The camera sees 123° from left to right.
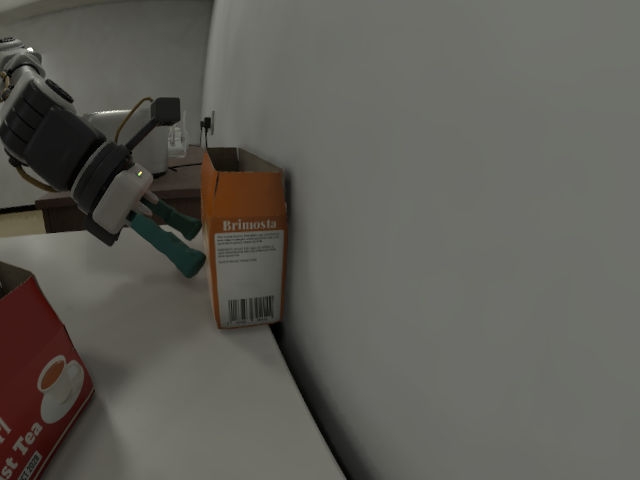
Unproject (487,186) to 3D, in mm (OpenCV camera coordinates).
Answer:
(39, -12, 61)

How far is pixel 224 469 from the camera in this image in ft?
0.34

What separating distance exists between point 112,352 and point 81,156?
0.15 metres

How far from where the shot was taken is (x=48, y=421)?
0.263 ft

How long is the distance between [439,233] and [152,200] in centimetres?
26.5

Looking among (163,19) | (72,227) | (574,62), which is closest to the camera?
(574,62)

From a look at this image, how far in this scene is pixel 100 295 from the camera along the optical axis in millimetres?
213

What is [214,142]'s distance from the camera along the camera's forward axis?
2.816ft

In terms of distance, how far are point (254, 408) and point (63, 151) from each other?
23.3 centimetres

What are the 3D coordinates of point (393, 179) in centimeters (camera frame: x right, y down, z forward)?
(2.4, -2.0, 9.5)

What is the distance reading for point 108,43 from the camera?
2.46 metres

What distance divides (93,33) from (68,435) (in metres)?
4.38

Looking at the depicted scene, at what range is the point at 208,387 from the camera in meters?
0.15

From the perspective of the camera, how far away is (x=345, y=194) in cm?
12.5

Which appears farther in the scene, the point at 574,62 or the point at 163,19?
the point at 163,19

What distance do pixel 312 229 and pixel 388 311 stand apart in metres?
0.07

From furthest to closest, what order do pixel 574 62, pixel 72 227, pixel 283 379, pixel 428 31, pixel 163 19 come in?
pixel 163 19 > pixel 72 227 > pixel 283 379 > pixel 428 31 > pixel 574 62

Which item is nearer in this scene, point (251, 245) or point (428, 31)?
point (428, 31)

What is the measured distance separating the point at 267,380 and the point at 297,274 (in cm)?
6.9

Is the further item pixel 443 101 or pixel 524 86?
pixel 443 101

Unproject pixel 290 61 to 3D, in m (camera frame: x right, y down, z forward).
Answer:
(-0.020, -0.123, 0.180)

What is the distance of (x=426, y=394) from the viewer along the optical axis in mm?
82

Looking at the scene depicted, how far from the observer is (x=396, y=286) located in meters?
0.10
